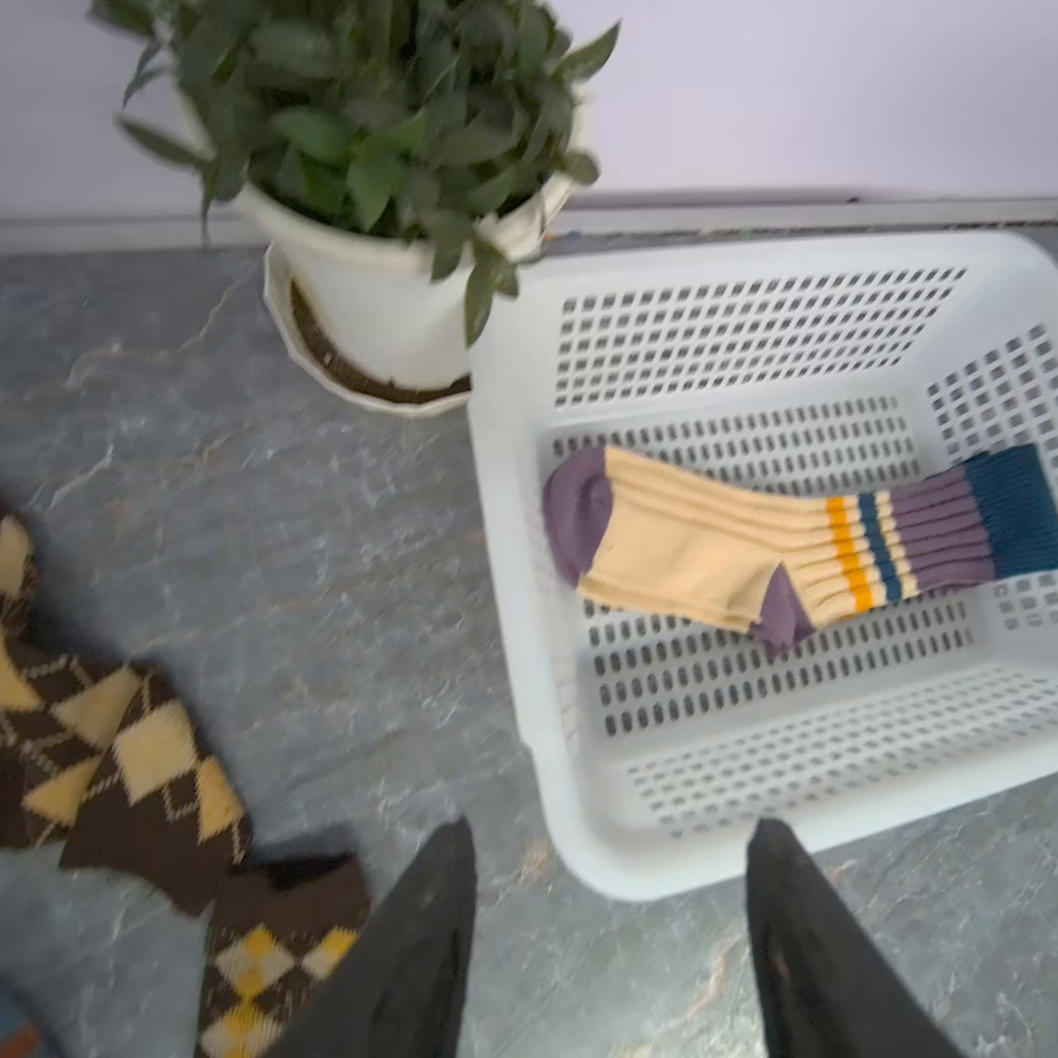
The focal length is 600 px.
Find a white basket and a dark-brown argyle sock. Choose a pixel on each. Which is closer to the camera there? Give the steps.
White basket: at (800, 365), depth ≈ 39.8 cm
Dark-brown argyle sock: at (77, 758), depth ≈ 28.2 cm
Depths: 28.2 < 39.8
Closer to the camera: dark-brown argyle sock
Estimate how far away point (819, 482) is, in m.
0.41
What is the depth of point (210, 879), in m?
0.28
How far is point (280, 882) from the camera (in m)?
0.28
